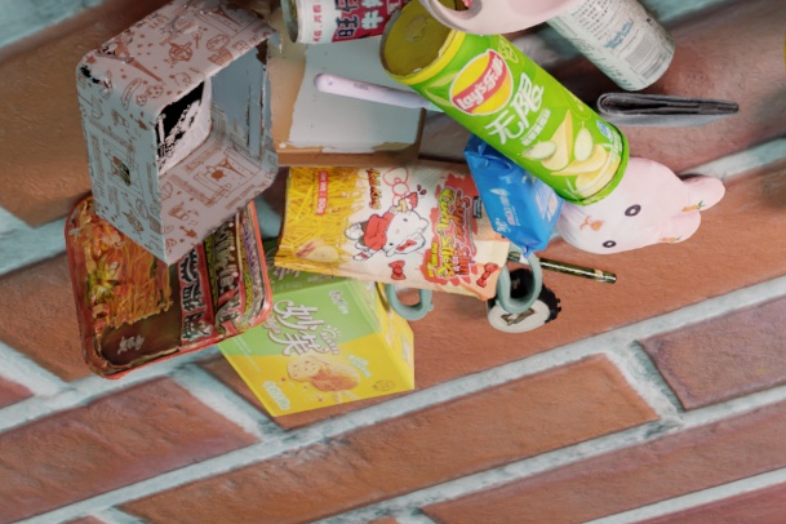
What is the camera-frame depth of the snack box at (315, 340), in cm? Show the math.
Opposite edges: (217, 344), (414, 342)
Physical span parallel to the image plane ≈ 19.2 cm
Span in the image = √((414 - 217)² + (344 - 342)²) = 197 px
Focal length ≈ 1180 px
Depth = focal length · physical span / span in the image = 1180 · 19.2 / 197 = 115.0 cm
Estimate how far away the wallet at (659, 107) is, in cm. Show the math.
Opposite edges: (596, 108), (738, 112)
Physical span parallel to the image plane ≈ 11.7 cm
Span in the image = √((738 - 596)² + (112 - 108)²) = 142 px
Depth = focal length · physical span / span in the image = 1180 · 11.7 / 142 = 97.2 cm
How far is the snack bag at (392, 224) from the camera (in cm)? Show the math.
Opposite edges: (285, 209), (509, 242)
Physical span parallel to the image plane ≈ 19.9 cm
Span in the image = √((509 - 285)² + (242 - 209)²) = 226 px
Depth = focal length · physical span / span in the image = 1180 · 19.9 / 226 = 103.9 cm
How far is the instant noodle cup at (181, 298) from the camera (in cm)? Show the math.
Opposite edges: (72, 286), (270, 286)
Physical span parallel to the image plane ≈ 17.0 cm
Span in the image = 270 - 72 = 198 px
Depth = focal length · physical span / span in the image = 1180 · 17.0 / 198 = 101.3 cm
